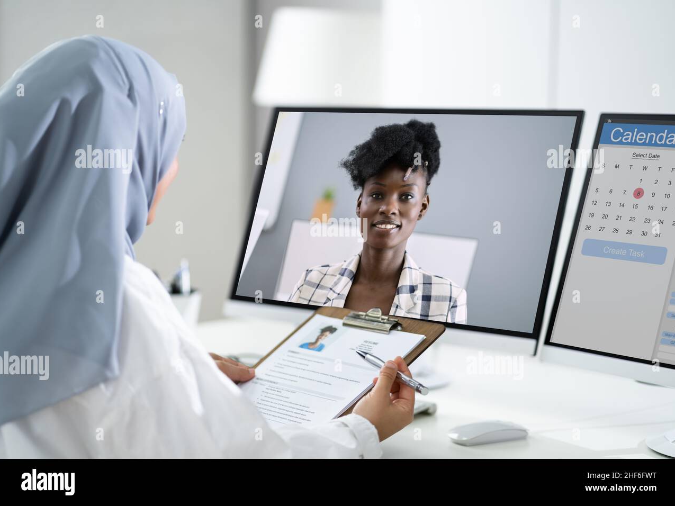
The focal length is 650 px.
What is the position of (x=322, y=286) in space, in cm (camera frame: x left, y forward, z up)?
(3, 111, -6)

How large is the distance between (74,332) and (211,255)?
7.00 feet

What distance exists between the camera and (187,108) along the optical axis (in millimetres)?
2650

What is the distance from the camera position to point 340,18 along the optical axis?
253 centimetres

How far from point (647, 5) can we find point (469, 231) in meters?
1.14

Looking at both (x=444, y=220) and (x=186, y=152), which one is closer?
(x=444, y=220)

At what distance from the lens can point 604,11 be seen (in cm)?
181

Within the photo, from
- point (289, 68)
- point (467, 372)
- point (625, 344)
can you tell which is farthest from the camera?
point (289, 68)

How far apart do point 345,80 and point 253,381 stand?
1773 millimetres

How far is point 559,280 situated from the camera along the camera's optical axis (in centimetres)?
100

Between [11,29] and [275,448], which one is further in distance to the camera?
[11,29]

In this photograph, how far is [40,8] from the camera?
2207 mm

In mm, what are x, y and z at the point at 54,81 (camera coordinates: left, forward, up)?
(312, 717, 189)

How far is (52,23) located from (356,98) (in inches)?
44.0

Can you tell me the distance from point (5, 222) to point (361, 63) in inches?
78.5

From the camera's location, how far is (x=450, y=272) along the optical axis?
1.02 metres

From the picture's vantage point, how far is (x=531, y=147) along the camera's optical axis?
1.01 metres

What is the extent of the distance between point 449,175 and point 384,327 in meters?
0.26

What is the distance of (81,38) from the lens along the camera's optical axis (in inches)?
30.1

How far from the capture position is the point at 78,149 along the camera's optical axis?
0.71 m

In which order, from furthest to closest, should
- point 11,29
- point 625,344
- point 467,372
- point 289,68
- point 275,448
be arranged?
1. point 289,68
2. point 11,29
3. point 467,372
4. point 625,344
5. point 275,448

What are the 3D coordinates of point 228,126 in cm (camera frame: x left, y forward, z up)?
(48, 283, 55)

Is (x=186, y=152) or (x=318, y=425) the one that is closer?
(x=318, y=425)
